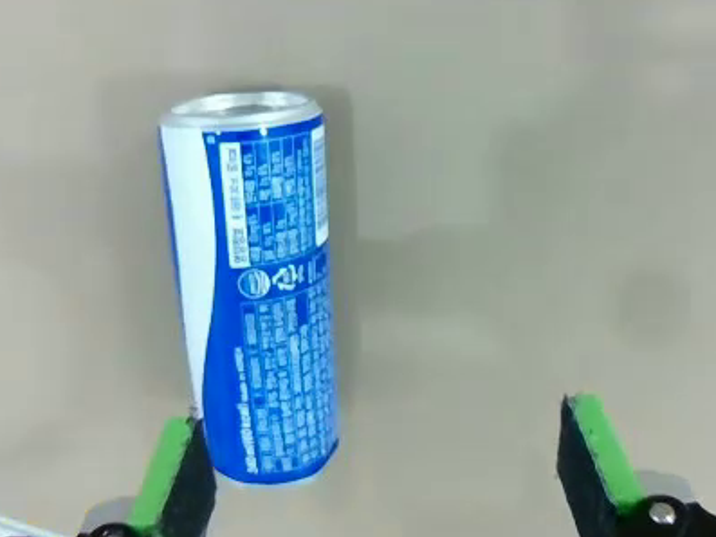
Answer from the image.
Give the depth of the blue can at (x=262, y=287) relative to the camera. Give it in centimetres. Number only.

19.4

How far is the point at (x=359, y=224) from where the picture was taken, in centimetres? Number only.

23.7

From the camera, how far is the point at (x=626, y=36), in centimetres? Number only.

20.2

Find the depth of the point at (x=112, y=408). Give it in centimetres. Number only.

28.2

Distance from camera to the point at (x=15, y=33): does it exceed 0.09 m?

Yes.

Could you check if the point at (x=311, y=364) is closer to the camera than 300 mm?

Yes.

